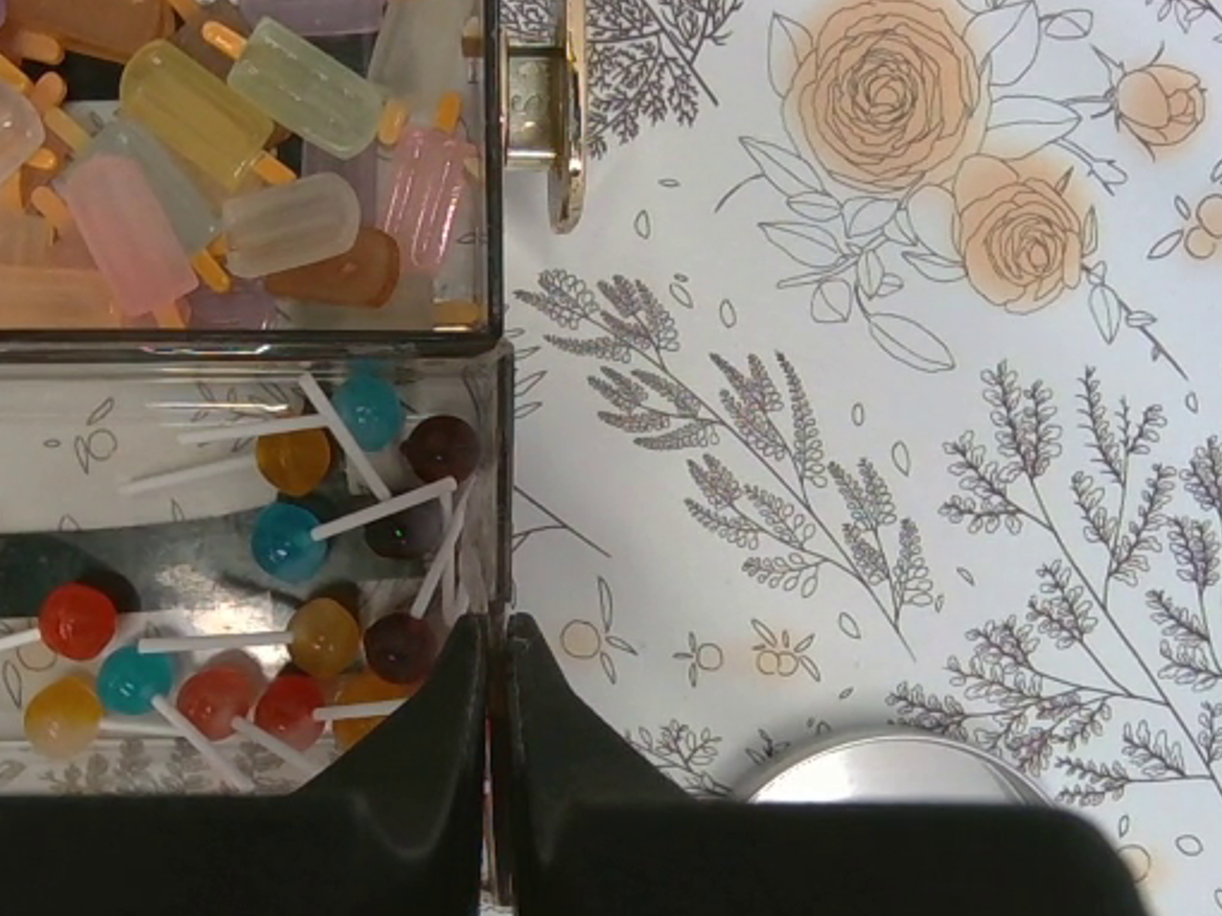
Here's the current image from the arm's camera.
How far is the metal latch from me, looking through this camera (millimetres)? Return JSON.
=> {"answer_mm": 164}
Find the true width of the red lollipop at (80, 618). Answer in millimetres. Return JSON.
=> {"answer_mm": 14}
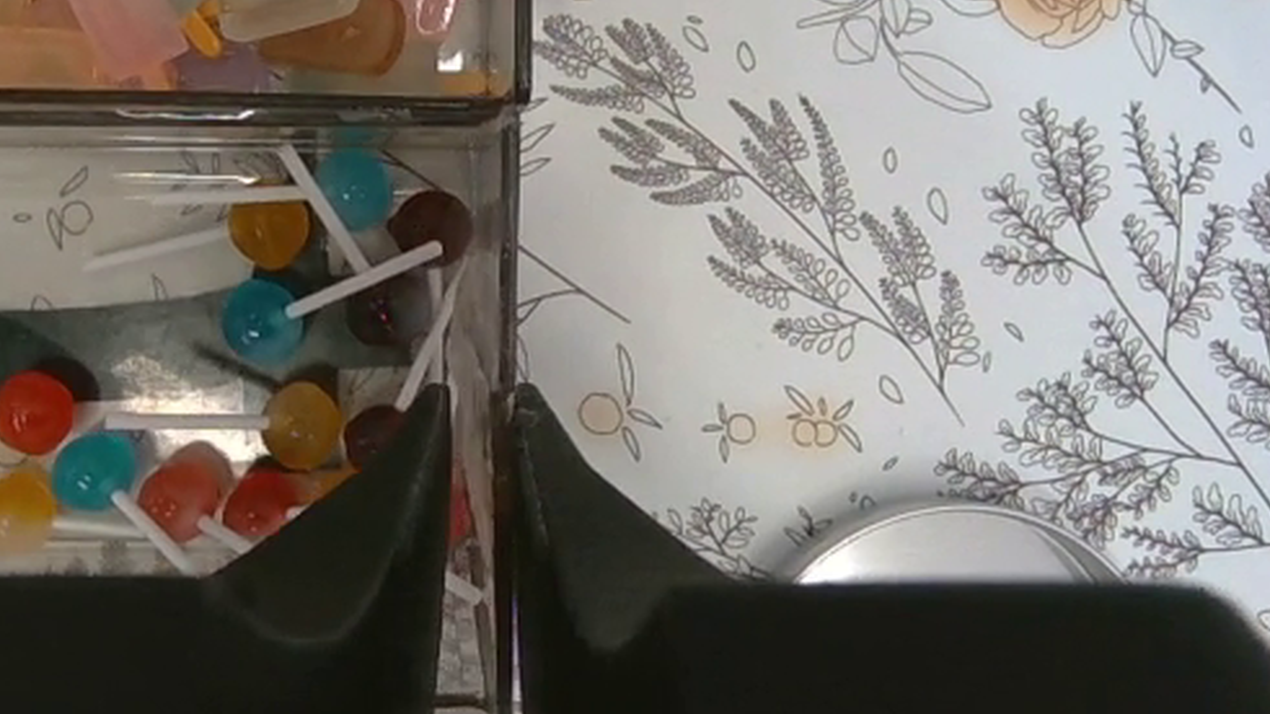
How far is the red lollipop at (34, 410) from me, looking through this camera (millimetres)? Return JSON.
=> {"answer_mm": 180}
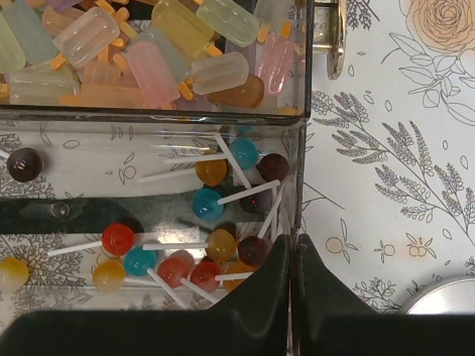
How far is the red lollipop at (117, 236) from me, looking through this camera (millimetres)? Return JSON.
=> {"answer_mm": 178}
